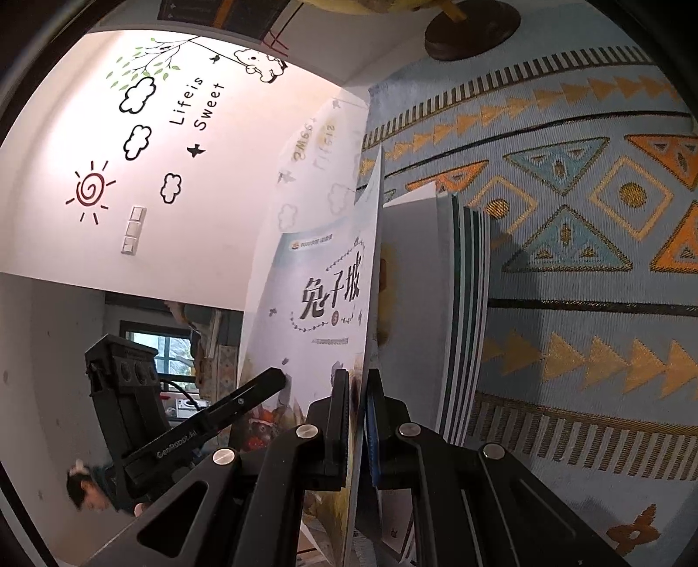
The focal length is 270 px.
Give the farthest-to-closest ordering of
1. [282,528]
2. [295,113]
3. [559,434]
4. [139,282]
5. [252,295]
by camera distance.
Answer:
[295,113] > [139,282] > [252,295] > [559,434] > [282,528]

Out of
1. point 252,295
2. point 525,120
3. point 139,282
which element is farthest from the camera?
point 139,282

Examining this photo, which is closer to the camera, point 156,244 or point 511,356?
point 511,356

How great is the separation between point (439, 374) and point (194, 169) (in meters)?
1.580

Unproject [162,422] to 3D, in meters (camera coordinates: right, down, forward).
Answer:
(-0.165, 0.098, 0.176)

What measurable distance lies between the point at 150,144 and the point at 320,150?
135.1cm

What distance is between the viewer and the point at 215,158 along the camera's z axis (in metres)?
1.198

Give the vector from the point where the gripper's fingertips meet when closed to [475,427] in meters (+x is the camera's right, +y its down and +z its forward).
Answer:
(0.078, 0.039, 0.020)

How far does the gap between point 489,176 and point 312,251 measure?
15.4 cm

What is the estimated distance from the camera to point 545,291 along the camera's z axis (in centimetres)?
12.6

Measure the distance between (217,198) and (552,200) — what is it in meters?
1.499

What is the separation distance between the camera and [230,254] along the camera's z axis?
4.310ft

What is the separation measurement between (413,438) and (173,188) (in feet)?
5.125

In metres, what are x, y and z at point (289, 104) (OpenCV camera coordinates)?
(-0.425, -1.396, 1.408)

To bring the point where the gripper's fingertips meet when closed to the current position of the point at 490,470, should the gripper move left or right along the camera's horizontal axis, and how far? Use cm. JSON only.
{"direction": "right", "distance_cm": 3.6}

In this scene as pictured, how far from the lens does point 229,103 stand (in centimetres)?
117.7

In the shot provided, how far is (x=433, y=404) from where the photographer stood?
0.126m

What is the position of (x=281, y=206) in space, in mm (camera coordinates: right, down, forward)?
(-148, -213, 518)

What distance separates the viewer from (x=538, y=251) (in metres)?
0.131

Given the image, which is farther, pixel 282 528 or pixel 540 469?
pixel 540 469

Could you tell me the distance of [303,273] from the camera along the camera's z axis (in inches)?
8.82

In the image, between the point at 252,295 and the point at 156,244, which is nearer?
the point at 252,295

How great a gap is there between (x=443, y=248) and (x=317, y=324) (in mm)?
101

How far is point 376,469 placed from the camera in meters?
0.068

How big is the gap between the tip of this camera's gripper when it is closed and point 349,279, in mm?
68

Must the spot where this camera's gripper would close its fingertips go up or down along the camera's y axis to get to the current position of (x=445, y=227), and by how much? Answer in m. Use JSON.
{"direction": "up", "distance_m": 0.079}

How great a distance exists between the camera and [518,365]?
135 millimetres
